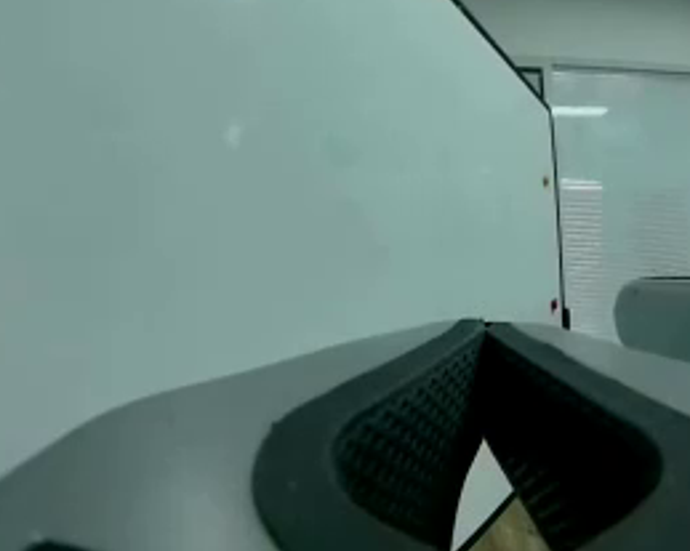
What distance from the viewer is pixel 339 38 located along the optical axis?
38.5 cm

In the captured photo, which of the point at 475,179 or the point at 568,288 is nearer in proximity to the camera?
the point at 475,179

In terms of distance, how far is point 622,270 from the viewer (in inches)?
69.39

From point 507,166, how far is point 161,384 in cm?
67.7

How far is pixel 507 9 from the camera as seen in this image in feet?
6.00

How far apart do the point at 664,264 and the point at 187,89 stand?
2240 millimetres

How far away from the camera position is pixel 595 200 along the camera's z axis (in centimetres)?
178.5

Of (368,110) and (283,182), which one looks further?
(368,110)

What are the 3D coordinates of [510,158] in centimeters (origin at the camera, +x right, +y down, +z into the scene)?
(32.4, -22.3, 73.4)

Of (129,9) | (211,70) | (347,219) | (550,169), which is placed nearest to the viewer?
(129,9)

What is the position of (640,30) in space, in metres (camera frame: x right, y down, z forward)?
(1.712, -1.370, 1.617)

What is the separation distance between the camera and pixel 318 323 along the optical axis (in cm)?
39.6

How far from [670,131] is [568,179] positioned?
704mm

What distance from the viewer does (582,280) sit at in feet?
5.96

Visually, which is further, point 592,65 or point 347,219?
point 592,65

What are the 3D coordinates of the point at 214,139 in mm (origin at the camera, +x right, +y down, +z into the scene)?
(-104, -98, 307)

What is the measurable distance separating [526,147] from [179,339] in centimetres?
79.7

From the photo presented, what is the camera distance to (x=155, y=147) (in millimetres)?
277

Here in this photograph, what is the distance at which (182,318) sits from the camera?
0.30 m

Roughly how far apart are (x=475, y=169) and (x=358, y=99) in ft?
0.95

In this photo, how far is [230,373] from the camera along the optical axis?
0.33 metres

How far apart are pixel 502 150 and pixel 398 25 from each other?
1.189ft

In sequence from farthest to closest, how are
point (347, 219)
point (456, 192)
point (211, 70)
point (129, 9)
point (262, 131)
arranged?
point (456, 192) → point (347, 219) → point (262, 131) → point (211, 70) → point (129, 9)
